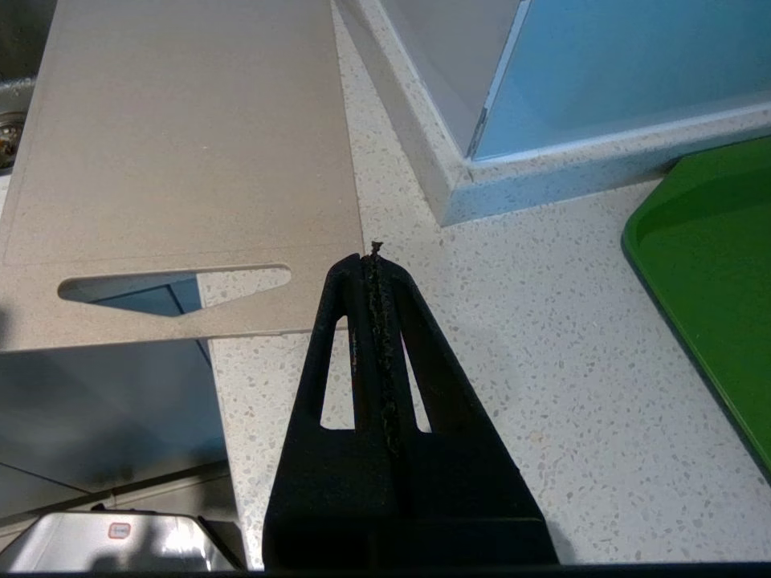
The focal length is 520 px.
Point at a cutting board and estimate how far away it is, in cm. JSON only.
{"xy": [181, 136], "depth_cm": 40.3}
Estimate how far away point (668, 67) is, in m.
0.301
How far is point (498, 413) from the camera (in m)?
0.297
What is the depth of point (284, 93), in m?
0.427
